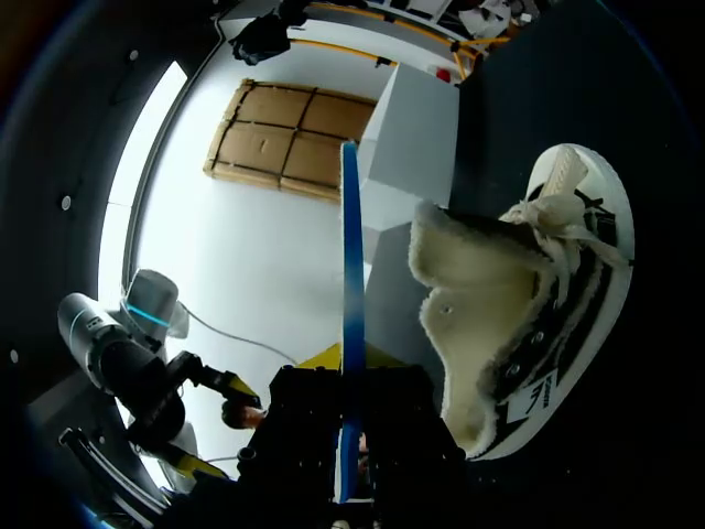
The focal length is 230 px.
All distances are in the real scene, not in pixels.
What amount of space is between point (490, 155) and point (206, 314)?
176.6cm

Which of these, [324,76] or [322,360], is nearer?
[322,360]

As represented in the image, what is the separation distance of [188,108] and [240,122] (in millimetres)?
738

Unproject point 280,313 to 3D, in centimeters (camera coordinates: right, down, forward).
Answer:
(-49.8, 34.6, 149.4)

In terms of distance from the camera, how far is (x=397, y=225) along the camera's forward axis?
577 mm

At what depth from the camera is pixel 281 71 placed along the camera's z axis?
4.473 ft

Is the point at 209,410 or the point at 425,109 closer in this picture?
the point at 425,109

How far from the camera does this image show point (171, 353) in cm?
132.3

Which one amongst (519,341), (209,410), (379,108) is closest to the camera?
(519,341)

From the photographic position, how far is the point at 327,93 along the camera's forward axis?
4.351 feet

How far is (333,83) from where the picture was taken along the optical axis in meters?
1.407

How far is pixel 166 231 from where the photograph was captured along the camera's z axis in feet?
4.368

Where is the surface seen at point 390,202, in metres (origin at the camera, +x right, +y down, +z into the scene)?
(0.065, -0.107, 0.405)

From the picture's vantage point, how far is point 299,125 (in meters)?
1.316

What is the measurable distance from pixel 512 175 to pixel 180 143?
2.111m

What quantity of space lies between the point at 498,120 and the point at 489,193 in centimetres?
11.7

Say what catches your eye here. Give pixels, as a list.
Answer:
- insole (350, 299)

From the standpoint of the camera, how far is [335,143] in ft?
4.412
